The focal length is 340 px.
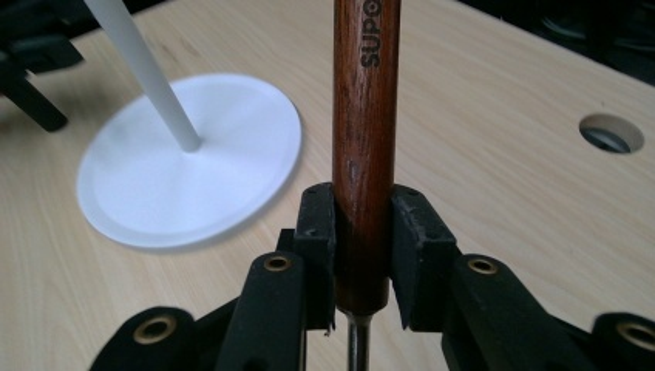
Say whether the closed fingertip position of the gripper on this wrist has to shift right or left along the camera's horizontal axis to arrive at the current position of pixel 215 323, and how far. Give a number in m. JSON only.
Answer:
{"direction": "left", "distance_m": 0.030}

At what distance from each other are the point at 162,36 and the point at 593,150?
0.51 meters

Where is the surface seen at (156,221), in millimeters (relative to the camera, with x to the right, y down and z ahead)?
(-138, 30, 272)

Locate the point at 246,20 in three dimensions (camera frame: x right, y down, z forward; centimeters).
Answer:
(-11.1, -22.6, 45.9)

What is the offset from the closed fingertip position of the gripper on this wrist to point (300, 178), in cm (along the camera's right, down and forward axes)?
(-3.2, -1.2, 18.4)

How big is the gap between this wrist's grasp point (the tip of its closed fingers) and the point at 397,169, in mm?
189

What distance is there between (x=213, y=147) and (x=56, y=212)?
151 mm

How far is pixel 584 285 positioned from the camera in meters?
0.23

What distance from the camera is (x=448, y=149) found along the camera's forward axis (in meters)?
0.30

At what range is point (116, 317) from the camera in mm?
240

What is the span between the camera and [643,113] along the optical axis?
0.30 meters

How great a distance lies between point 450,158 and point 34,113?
41.2cm

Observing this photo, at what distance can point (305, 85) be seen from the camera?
0.37 metres

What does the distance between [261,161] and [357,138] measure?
22.7 cm

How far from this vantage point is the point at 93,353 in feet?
0.75

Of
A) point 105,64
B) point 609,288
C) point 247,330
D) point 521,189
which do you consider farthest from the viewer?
point 105,64

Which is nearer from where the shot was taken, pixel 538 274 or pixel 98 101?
pixel 538 274

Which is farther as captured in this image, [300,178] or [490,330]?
[300,178]

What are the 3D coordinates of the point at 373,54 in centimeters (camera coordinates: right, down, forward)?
(1.1, -3.0, 7.6)

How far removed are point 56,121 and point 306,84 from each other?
27.0cm

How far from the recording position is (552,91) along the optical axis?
1.080ft

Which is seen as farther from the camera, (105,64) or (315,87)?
(105,64)

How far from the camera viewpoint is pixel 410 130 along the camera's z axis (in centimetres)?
31.7

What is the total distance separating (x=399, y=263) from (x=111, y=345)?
0.06 m

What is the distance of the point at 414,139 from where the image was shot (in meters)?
0.31

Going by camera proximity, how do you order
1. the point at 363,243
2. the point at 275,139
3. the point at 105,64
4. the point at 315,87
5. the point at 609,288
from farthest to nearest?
the point at 105,64, the point at 315,87, the point at 275,139, the point at 609,288, the point at 363,243

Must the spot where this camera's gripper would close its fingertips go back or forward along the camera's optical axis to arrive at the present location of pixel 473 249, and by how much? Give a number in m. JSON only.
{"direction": "forward", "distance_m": 0.133}
